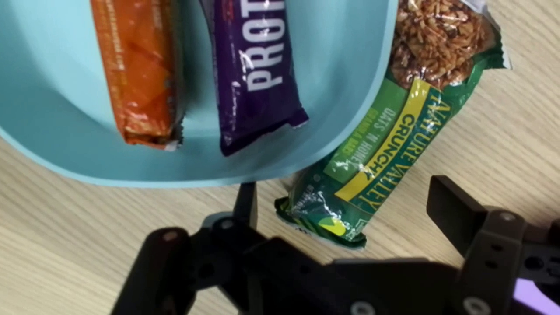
Along the viewing direction, how far away is the green Nature Valley granola bar @ 389,144, in cm? Format: JSON
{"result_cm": 14.6}
Please tell me whether the blue tray @ 209,180 or the purple protein bar @ 260,78 is farther from the camera. Format: JSON
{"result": "blue tray"}
For the surface at 300,244 and the orange-wrapped bar @ 139,70, how much farther from the camera is the first, in cm? Format: JSON
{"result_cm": 8.1}
Between the green Nature Valley granola bar @ 389,144 and the purple protein bar @ 260,78, how far is it, in cm? Format: JSON
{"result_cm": 6.6}
Can you see whether the surface at 141,106 or the surface at 15,29 is farther from the camera? Format: JSON
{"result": "surface at 15,29"}
